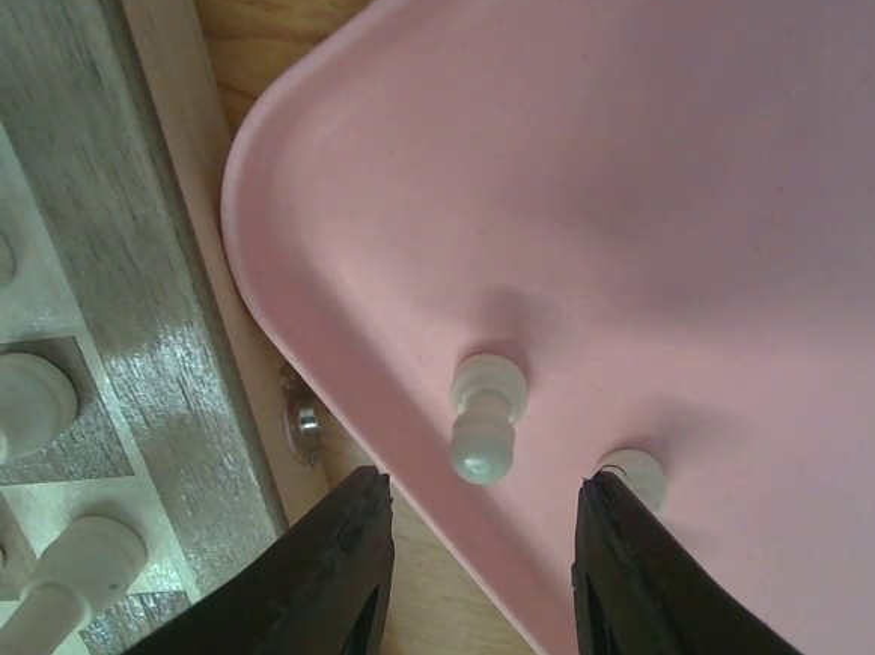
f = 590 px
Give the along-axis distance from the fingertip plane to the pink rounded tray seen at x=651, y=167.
36 mm along the approach axis.
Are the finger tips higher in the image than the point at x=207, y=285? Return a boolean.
False.
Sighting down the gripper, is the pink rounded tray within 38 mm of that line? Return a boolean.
false
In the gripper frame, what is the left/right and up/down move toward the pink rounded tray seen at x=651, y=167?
Move the gripper 29 mm to the right and 46 mm up.
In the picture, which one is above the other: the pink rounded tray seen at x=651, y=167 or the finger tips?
In the picture, the pink rounded tray seen at x=651, y=167 is above the finger tips.
